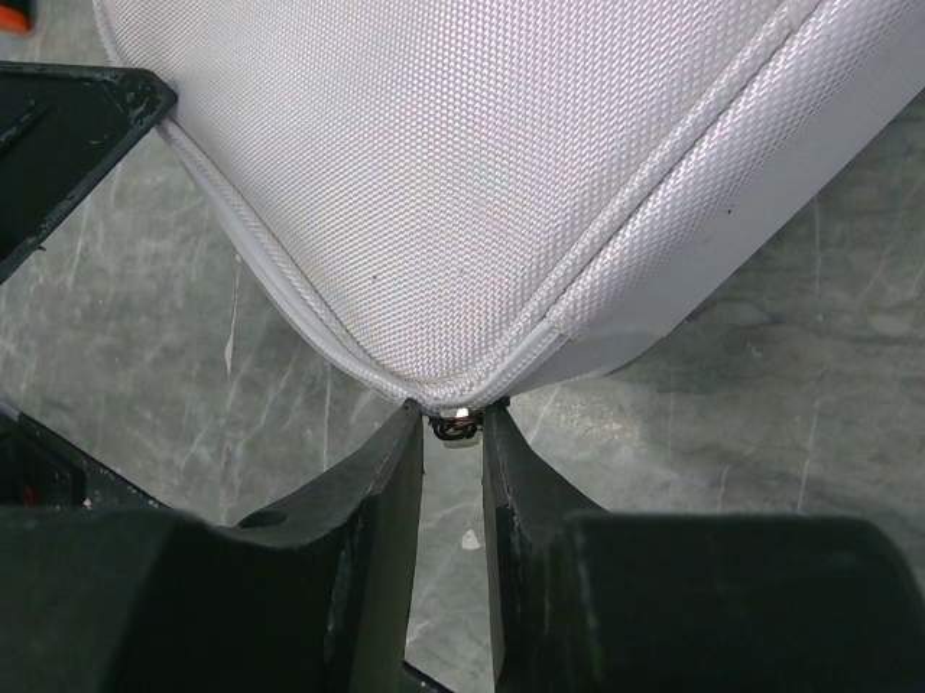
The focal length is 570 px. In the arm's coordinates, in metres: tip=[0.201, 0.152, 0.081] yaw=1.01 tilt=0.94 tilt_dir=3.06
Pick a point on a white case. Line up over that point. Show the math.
White case: pixel (483, 198)
Spot straight below the gripper: (573, 379)
Offset right in the picture ≈ 0.020 m (measured in the arm's xy plane; from this camera angle, the point appears left of the landing spot)
Offset up in the picture ≈ 0.051 m
Picture right, in the arm's axes = (cos(yaw), sin(yaw)) = (cos(1.01), sin(1.01)) = (0.532, 0.847)
Picture up, in the arm's axes = (-sin(yaw), cos(yaw)) = (-0.847, 0.532)
Move = offset right * picture right + offset up * picture up = 0.020 * (0.532, 0.847) + 0.051 * (-0.847, 0.532) = (-0.033, 0.044) m
Target = tip + move = (0.201, 0.152) + (-0.033, 0.044) = (0.168, 0.196) m
Length of the move = sqrt((-0.033)^2 + 0.044^2) = 0.055 m
Already lined up (within 0.02 m)? 0.055 >= 0.02, so no
